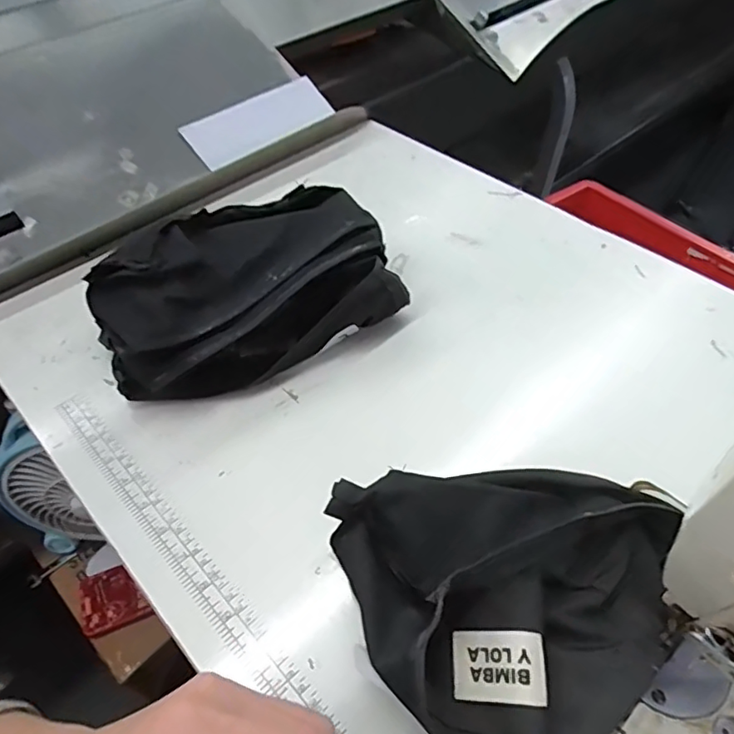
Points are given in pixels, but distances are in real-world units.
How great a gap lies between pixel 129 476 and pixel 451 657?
0.821ft

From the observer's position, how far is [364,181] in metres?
0.656

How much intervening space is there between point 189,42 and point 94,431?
853 mm

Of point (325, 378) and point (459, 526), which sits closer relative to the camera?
point (459, 526)

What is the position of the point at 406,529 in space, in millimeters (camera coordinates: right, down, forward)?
(24, 98, 333)

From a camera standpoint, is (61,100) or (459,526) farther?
(61,100)

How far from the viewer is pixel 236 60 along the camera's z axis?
1110 mm

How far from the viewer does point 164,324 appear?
0.412 meters

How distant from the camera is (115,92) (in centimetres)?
91.8

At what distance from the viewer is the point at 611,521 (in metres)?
0.321

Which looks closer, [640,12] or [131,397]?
[131,397]

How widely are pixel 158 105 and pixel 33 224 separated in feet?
1.586

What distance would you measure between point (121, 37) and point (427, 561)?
0.933 m

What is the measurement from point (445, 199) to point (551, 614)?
449 millimetres

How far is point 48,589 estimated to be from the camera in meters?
0.703

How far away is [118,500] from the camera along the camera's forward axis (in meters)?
0.381

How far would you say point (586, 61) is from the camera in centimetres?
189.2

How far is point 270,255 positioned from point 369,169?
26.7 centimetres

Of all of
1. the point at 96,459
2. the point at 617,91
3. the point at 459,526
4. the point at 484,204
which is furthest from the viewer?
the point at 617,91

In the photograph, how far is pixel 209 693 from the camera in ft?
0.621

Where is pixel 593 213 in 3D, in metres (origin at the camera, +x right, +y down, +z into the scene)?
(0.457, -0.309, 1.184)

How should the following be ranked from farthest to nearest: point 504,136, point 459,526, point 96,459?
point 504,136 > point 96,459 > point 459,526

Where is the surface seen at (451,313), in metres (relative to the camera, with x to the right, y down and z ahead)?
(0.075, -0.047, 0.512)
